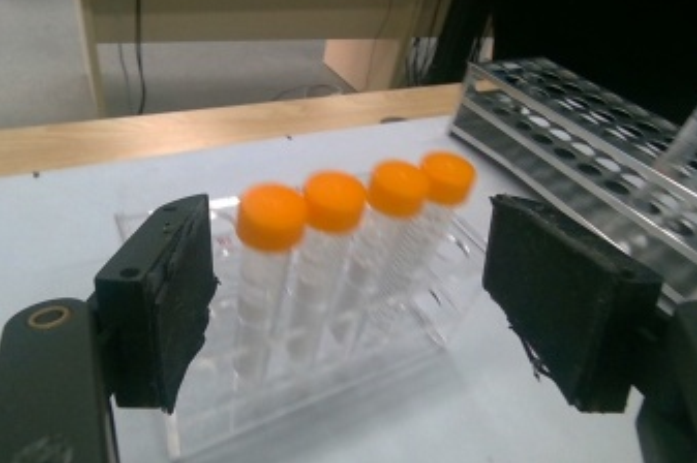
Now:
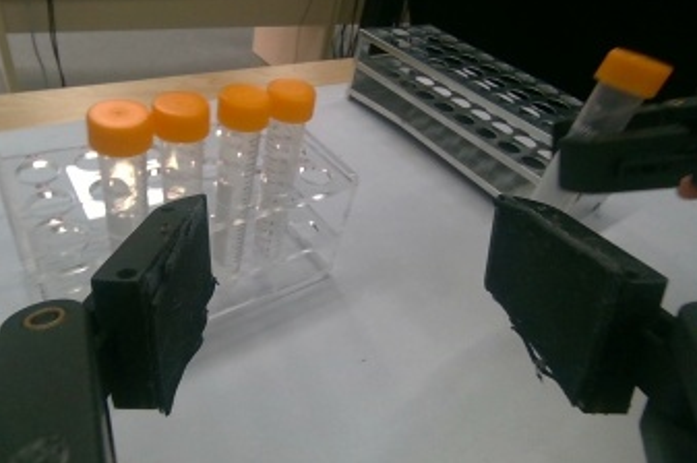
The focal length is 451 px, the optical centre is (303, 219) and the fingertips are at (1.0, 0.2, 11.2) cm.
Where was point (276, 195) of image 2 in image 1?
[408, 273]
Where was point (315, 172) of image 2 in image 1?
[445, 244]
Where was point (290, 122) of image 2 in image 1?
[442, 205]
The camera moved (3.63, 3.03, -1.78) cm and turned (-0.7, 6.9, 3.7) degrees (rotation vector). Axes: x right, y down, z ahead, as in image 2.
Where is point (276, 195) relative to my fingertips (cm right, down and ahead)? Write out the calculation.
Same point in image 1: (408, 273)
Lens distortion: small
With the camera's turn undone = (408, 273) rotated by (0.7, -6.9, -3.7) degrees = (355, 261)
Shift in x = 355 - 276 = 79 px
Pixels from centre = 355 - 303 = 52 px
Depth = (focal length * move right - pixels from centre * move ahead) / shift = (451 * 3.63 - 52 * (-1.78)) / 79 = (1637.13 - (-92.56)) / 79 = 1729.69 / 79 = 21.9 cm
Right of the camera = (x - centre x) * depth / focal length = (276 - 303) * 21.9 / 451 = -1.3 cm
Down from the camera = (y - centre y) * depth / focal length = (195 - 219) * 21.9 / 451 = -1.2 cm
From the fingertips = (right, down, depth) - fingertips = (-1.3, -1.2, 21.9) - (1.0, 0.2, 11.2) = (-2.3, -1.4, 10.7) cm
Between the fingers? no
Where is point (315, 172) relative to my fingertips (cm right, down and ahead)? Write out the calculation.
Same point in image 1: (445, 244)
Lens distortion: small
With the camera's turn undone = (445, 244) rotated by (0.7, -6.9, -3.7) degrees = (388, 231)
Shift in x = 388 - 315 = 73 px
Pixels from centre = 388 - 303 = 85 px
Depth = (focal length * move right - pixels from centre * move ahead) / shift = (451 * 3.63 - 85 * (-1.78)) / 73 = (1637.13 - (-151.3)) / 73 = 1788.43 / 73 = 24.5 cm
Right of the camera = (x - centre x) * depth / focal length = (315 - 303) * 24.5 / 451 = 0.7 cm
Down from the camera = (y - centre y) * depth / focal length = (172 - 219) * 24.5 / 451 = -2.6 cm
From the fingertips = (right, down, depth) - fingertips = (0.7, -2.6, 24.5) - (1.0, 0.2, 11.2) = (-0.3, -2.8, 13.3) cm
Between the fingers? no
